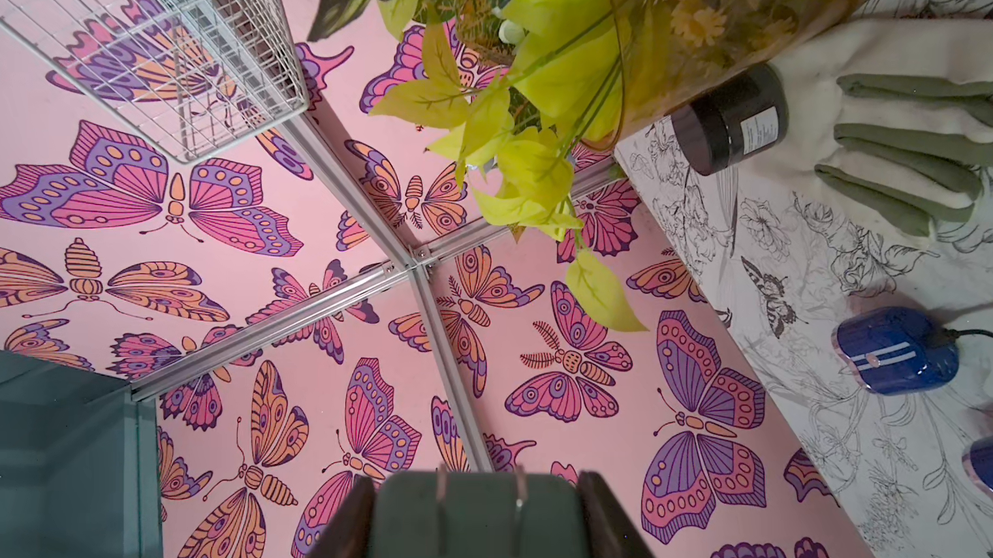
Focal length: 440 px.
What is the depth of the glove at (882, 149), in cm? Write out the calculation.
True size ≈ 12.6 cm
Endpoints: (882, 19), (882, 233)
Apparent size = 233 - 19 = 214 px
Distance from the camera = focal length * true size / apparent size = 440 * 12.6 / 214 = 25.9 cm
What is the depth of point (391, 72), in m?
0.497
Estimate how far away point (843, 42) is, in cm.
26.8
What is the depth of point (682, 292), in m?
0.712
